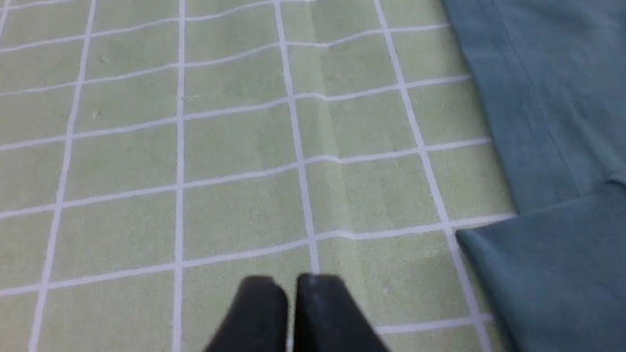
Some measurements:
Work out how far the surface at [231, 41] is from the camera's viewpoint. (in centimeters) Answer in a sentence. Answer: Looking through the camera, the surface at [231, 41] is about 38.4 centimeters away.
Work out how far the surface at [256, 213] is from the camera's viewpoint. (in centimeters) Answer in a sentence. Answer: Looking through the camera, the surface at [256, 213] is about 30.4 centimeters away.
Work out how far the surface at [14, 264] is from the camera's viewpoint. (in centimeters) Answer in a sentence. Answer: Looking through the camera, the surface at [14, 264] is about 30.0 centimeters away.
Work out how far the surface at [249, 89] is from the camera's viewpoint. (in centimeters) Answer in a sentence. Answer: Looking through the camera, the surface at [249, 89] is about 35.5 centimeters away.
